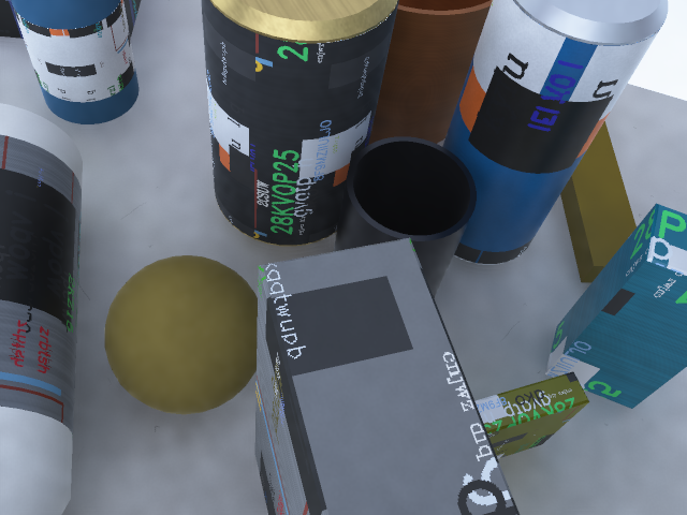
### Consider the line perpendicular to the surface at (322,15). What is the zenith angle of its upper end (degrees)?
1

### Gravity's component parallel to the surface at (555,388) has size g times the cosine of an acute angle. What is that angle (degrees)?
90

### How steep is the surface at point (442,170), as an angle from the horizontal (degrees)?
90

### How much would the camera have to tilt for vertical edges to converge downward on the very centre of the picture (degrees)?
33

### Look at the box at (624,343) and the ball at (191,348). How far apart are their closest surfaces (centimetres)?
11.6

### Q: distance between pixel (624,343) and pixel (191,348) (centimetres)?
15.4

